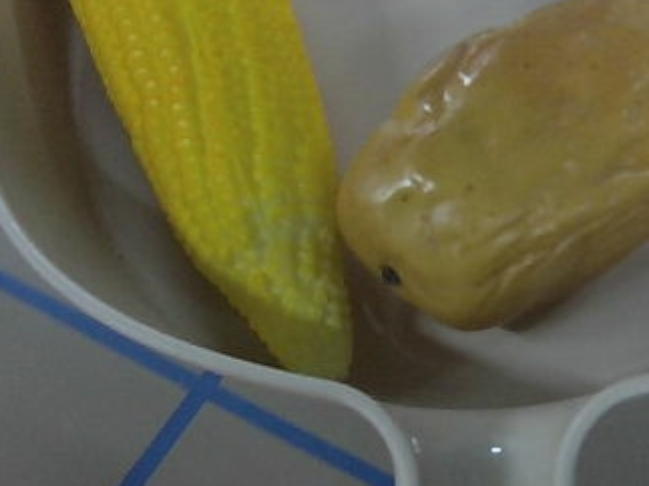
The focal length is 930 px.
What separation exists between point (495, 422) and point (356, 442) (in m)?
0.319

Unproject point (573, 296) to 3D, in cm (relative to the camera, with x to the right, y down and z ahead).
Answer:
(5.8, 1.2, 21.3)

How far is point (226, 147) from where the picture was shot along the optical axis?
0.206 metres

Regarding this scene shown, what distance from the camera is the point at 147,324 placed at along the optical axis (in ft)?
0.597

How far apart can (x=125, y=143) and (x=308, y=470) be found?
10.29 inches

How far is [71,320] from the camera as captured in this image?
1.654 feet

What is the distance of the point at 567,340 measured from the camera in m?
0.211

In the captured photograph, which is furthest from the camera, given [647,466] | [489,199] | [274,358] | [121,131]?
[647,466]

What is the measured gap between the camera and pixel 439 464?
14.2cm

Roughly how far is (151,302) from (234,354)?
0.068ft

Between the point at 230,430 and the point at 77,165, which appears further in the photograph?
the point at 230,430

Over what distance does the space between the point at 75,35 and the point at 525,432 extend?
151mm

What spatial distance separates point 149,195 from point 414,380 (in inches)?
2.93

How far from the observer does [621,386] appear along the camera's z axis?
0.144 metres

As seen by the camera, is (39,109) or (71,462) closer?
(39,109)

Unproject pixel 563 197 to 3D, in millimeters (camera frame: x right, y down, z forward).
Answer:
(46, -9, 180)

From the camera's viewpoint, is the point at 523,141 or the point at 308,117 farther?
the point at 308,117

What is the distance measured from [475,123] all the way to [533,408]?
65 mm

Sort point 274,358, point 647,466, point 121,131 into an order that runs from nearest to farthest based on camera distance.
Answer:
point 274,358
point 121,131
point 647,466

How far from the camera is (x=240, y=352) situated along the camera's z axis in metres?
0.207

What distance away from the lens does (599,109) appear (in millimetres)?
183

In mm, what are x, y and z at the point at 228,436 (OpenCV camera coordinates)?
(-47, 95, 461)

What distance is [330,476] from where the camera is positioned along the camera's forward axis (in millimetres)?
446
